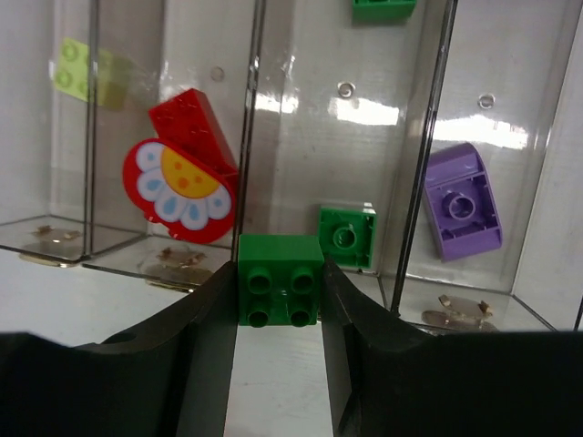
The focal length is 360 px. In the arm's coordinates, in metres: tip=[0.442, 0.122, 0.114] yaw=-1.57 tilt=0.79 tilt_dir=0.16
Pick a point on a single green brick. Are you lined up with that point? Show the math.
Single green brick: pixel (279, 278)
Going straight down, the gripper lands at: (280, 267)
Gap right in the picture ≈ 0.002 m
Gap up in the picture ≈ -0.001 m
Picture right, in the arm's axes = (cos(yaw), sin(yaw)) = (cos(-1.57), sin(-1.57)) = (0.001, -1.000)
Picture up, in the arm's axes = (-sin(yaw), cos(yaw)) = (1.000, 0.001)
Move = gap right × picture right + gap up × picture up = 0.002 × (0.001, -1.000) + (-0.001) × (1.000, 0.001) = (-0.001, -0.002) m
New position = tip + move = (0.442, 0.122) + (-0.001, -0.002) = (0.441, 0.120) m
Distance to move = √((-0.001)² + (-0.002)²) = 0.002 m
Lined up (within 0.02 m)? 0.002 < 0.02, so yes
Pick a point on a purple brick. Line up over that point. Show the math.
Purple brick: pixel (463, 200)
Going straight down, the gripper lands at: (280, 267)
Gap right in the picture ≈ 0.088 m
Gap up in the picture ≈ 0.024 m
Picture right, in the arm's axes = (cos(yaw), sin(yaw)) = (cos(-1.57), sin(-1.57)) = (0.001, -1.000)
Picture up, in the arm's axes = (-sin(yaw), cos(yaw)) = (1.000, 0.001)
Move = gap right × picture right + gap up × picture up = 0.088 × (0.001, -1.000) + 0.024 × (1.000, 0.001) = (0.024, -0.088) m
New position = tip + move = (0.442, 0.122) + (0.024, -0.088) = (0.466, 0.034) m
Distance to move = √(0.024² + (-0.088)²) = 0.091 m
Lined up to begin with (within 0.02 m)? 0.091 ≥ 0.02, so no
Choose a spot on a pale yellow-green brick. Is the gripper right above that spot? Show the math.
Pale yellow-green brick: pixel (77, 68)
Going straight down, the gripper lands at: (280, 267)
Gap right in the picture ≈ -0.133 m
Gap up in the picture ≈ 0.105 m
Picture right, in the arm's axes = (cos(yaw), sin(yaw)) = (cos(-1.57), sin(-1.57)) = (0.001, -1.000)
Picture up, in the arm's axes = (-sin(yaw), cos(yaw)) = (1.000, 0.001)
Move = gap right × picture right + gap up × picture up = -0.133 × (0.001, -1.000) + 0.105 × (1.000, 0.001) = (0.105, 0.133) m
New position = tip + move = (0.442, 0.122) + (0.105, 0.133) = (0.547, 0.255) m
Distance to move = √(0.105² + 0.133²) = 0.169 m
Lined up (within 0.02 m)? 0.169 ≥ 0.02, so no
